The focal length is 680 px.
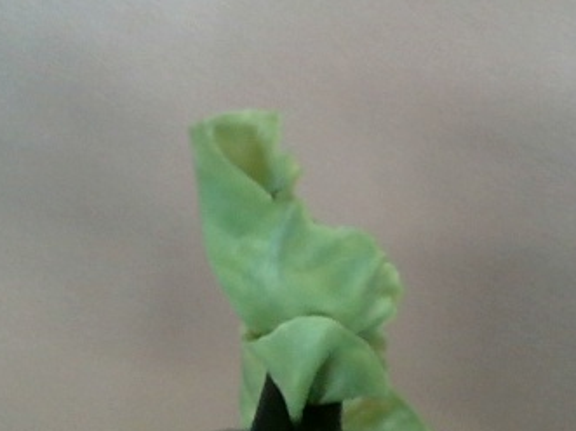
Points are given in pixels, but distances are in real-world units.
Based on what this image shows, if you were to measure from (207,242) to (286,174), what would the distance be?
0.068 ft

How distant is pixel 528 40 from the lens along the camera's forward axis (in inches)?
10.96

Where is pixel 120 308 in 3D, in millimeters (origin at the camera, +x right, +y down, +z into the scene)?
(-80, 44, 336)

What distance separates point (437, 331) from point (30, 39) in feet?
0.75

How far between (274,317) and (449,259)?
0.632 ft

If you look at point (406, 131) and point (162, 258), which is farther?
point (162, 258)

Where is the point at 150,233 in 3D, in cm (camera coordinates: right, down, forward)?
(-6.4, 0.8, 32.3)

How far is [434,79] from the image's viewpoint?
0.944 feet

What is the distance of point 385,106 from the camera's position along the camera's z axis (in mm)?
294

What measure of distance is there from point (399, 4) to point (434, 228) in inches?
4.00

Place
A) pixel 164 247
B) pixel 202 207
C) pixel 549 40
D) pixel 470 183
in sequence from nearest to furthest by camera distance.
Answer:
pixel 202 207
pixel 549 40
pixel 470 183
pixel 164 247

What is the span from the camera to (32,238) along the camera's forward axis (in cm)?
33.1

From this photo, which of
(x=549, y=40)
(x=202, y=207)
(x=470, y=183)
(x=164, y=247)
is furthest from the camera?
(x=164, y=247)

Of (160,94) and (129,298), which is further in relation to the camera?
(129,298)

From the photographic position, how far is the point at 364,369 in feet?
0.43

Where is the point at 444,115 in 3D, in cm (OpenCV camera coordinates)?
(6.9, -4.4, 29.2)

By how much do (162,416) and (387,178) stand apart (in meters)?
0.17

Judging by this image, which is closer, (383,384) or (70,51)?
(383,384)

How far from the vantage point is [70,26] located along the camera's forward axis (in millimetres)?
301

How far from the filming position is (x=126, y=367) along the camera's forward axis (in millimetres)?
344

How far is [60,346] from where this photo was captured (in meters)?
0.35

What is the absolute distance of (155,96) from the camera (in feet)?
1.00

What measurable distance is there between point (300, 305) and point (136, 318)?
22.1cm
